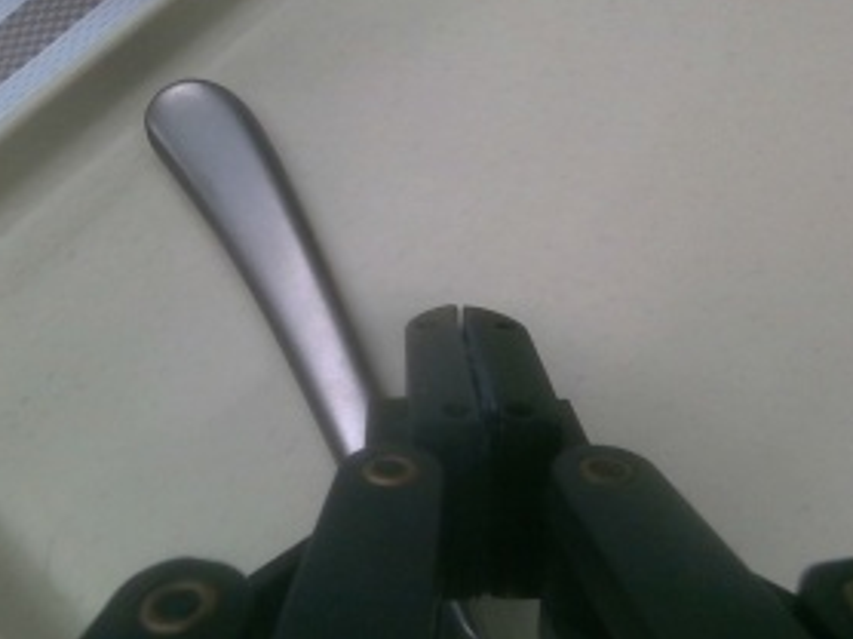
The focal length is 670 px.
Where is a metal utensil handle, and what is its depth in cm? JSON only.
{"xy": [253, 216], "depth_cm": 11.9}
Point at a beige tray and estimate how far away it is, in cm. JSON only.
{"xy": [744, 185], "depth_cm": 12.3}
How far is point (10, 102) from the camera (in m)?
0.134
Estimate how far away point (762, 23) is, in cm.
13.1
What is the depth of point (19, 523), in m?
0.110
